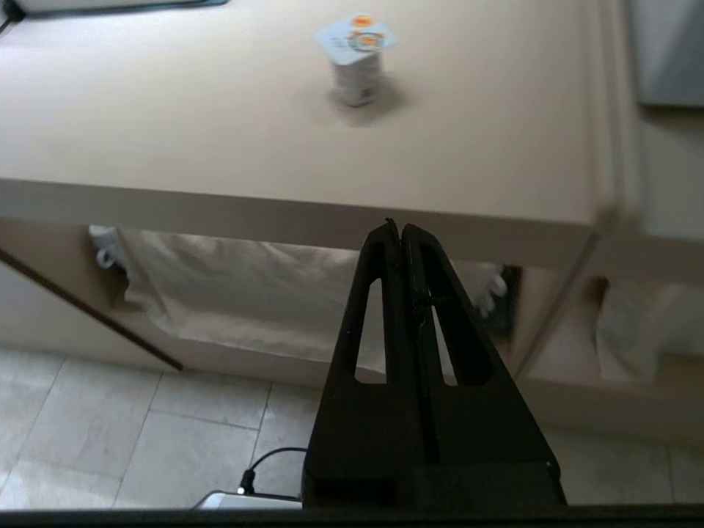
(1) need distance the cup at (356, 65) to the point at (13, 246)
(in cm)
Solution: about 65.4 cm
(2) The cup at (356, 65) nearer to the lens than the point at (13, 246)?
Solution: yep
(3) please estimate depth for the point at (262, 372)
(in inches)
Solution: about 46.7 in
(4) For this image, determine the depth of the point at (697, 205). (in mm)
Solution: about 383 mm
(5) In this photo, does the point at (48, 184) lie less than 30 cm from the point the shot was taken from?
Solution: nope
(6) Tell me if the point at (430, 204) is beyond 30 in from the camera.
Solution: nope
